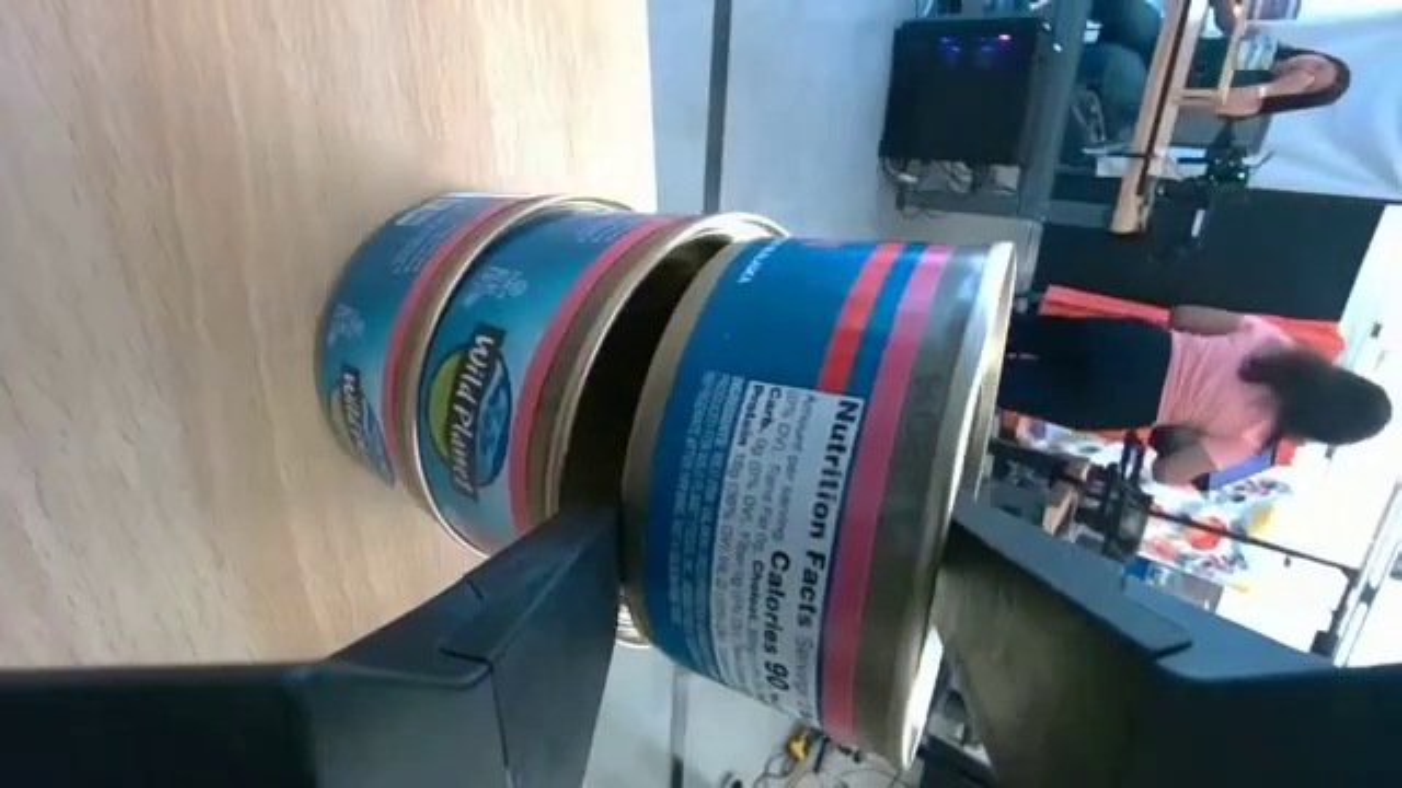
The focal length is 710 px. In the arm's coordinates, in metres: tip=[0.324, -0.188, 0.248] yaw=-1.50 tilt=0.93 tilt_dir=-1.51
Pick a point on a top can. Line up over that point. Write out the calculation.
Top can: at (822, 482)
Going straight down, the gripper lands at: (386, 372)
Error right in the picture ≈ -0.009 m, ignoring height (the point only appears right of the landing spot because of the viewpoint)
Error up in the picture ≈ 0.014 m, ignoring height (the point only appears below the landing spot because of the viewpoint)
Picture right, in the arm's axes = (cos(yaw), sin(yaw)) = (cos(-1.50), sin(-1.50)) = (0.071, -0.997)
Picture up, in the arm's axes = (-sin(yaw), cos(yaw)) = (0.997, 0.071)
Move = error right * picture right + error up * picture up = -0.009 * (0.071, -0.997) + 0.014 * (0.997, 0.071) = (0.013, 0.010) m
New position = tip + move = (0.324, -0.188) + (0.013, 0.010) = (0.337, -0.178) m
Distance to move = sqrt(0.013^2 + 0.010^2) = 0.016 m
Lined up before moving (within 0.02 m)? 0.016 < 0.02, so yes
